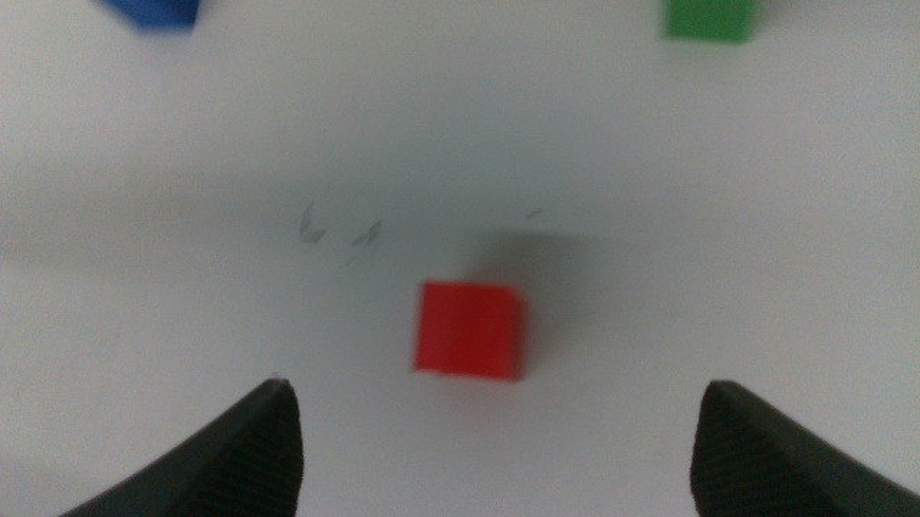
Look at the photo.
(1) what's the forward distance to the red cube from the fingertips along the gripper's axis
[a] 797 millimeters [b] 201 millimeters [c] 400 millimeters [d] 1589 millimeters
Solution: [b] 201 millimeters
